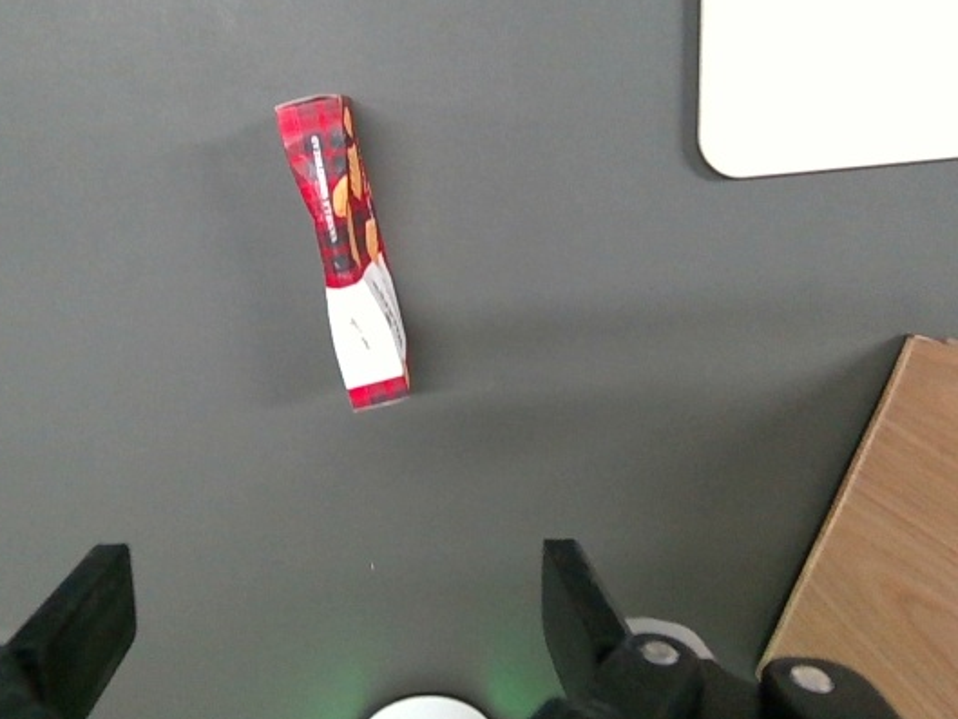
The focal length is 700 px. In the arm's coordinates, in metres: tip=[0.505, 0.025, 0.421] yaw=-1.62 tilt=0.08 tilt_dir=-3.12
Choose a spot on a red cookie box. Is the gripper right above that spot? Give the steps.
Red cookie box: pixel (348, 256)
Going straight down, the gripper lands at: (360, 279)
Offset right in the image ~ -0.008 m
Offset up in the image ~ 0.018 m
Image right, in the arm's axes = (cos(yaw), sin(yaw)) = (cos(-1.62), sin(-1.62)) = (-0.049, -0.999)
Image up, in the arm's axes = (-sin(yaw), cos(yaw)) = (0.999, -0.049)
Move = offset right * image right + offset up * image up = -0.008 * (-0.049, -0.999) + 0.018 * (0.999, -0.049) = (0.018, 0.007) m
Goal = tip + move = (0.505, 0.025) + (0.018, 0.007) = (0.523, 0.032) m
Length of the move = sqrt(0.018**2 + 0.007**2) = 0.019 m
Lined up (within 0.02 m)? 0.019 < 0.02, so yes
